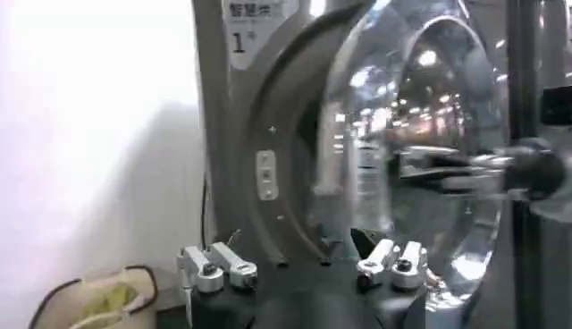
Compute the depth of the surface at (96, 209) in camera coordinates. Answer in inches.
Its depth is about 44.2 inches.
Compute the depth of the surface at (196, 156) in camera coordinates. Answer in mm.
The camera is 1250 millimeters from the surface at (196, 156).
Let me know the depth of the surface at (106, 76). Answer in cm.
111.0 centimeters or so.
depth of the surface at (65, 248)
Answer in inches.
That's 43.1 inches.
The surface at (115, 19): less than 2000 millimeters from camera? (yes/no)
Yes.
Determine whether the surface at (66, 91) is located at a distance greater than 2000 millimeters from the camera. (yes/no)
No.
